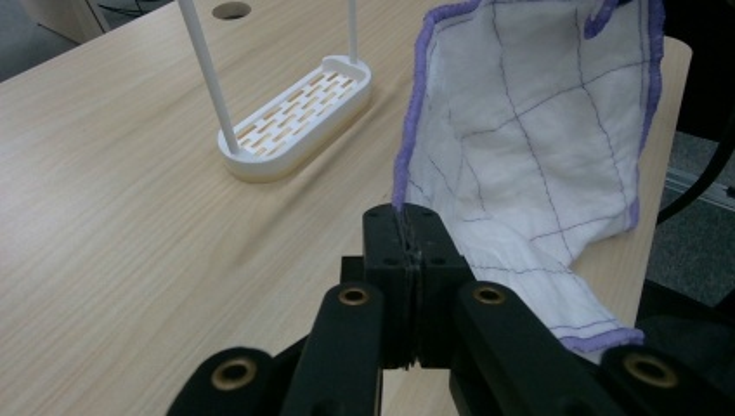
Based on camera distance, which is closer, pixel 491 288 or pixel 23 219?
pixel 491 288

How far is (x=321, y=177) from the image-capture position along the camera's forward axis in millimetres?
311

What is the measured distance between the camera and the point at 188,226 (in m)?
0.28

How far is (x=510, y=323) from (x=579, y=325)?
0.17 metres

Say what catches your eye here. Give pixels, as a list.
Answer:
- purple hem [403, 186]

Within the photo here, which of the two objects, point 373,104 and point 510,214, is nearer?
point 510,214

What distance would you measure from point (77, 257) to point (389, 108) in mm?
281

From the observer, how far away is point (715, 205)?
113.7 cm

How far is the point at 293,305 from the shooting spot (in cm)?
24.2

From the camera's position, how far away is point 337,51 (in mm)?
430

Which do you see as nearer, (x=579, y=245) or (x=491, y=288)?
(x=491, y=288)

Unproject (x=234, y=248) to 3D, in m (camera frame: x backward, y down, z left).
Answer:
(-0.268, 0.029, 0.095)

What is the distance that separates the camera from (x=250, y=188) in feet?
0.99

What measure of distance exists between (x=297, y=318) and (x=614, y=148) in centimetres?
22.1

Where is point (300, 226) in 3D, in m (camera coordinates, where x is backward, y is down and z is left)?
(-0.281, 0.013, 0.050)

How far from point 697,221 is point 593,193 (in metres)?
1.21

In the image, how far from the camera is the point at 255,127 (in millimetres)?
331

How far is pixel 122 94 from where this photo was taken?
0.38 m
